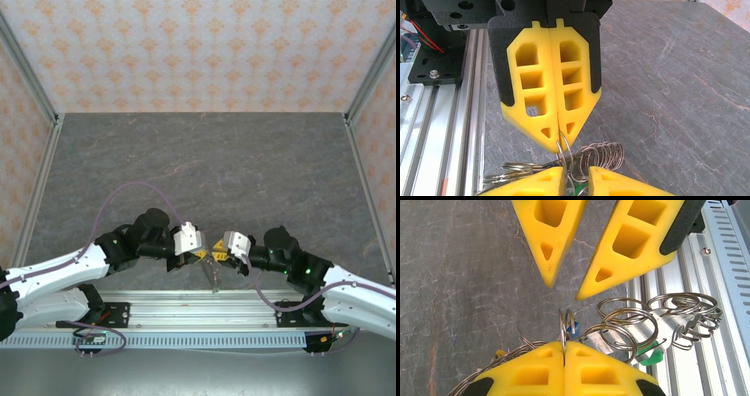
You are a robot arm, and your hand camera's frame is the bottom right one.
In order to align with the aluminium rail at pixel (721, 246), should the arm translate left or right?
right
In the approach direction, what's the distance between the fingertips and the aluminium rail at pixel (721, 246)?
208 mm
